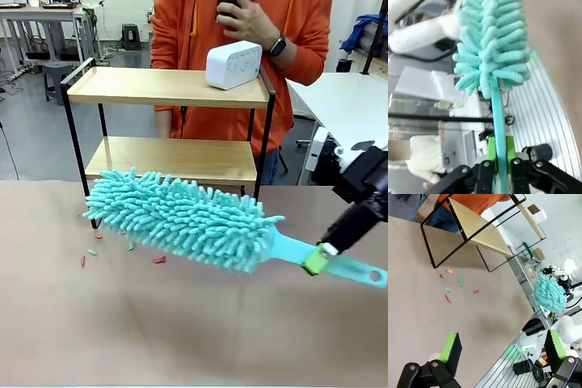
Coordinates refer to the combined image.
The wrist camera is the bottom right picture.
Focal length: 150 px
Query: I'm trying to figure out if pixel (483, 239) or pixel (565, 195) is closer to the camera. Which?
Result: The closer one is pixel (483, 239).
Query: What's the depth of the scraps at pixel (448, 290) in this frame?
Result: The scraps at pixel (448, 290) sits about 0.50 metres away.
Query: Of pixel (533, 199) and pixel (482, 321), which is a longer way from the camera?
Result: pixel (533, 199)
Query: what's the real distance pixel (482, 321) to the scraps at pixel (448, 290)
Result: Best guess: 0.17 metres.
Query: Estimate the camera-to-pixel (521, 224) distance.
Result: Looks like 3.20 metres.
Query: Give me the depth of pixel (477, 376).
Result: 0.39 metres.
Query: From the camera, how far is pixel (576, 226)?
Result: It's 3.04 metres away.
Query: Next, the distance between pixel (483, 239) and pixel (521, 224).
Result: Somewhere around 3.11 metres.
